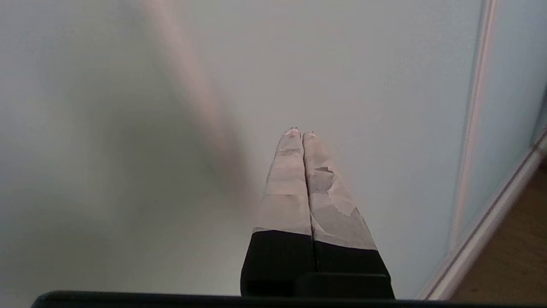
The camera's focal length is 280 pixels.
Prompt: Okay, the surface at 383,76 versus the surface at 438,90: which one's closer to the camera?
Response: the surface at 383,76

Prompt: Would you say the surface at 377,28 sits under 50 cm away from the camera? True or false?
Response: true

Prompt: Can you estimate how far the surface at 377,28 is from the surface at 438,90? Round it.
Response: 23 cm

Prompt: What distance is the surface at 382,97 from the camera at? Round it.
Response: 44 cm

Prompt: How much distance separates the camera from the surface at 357,76? Round it.
Response: 39 cm

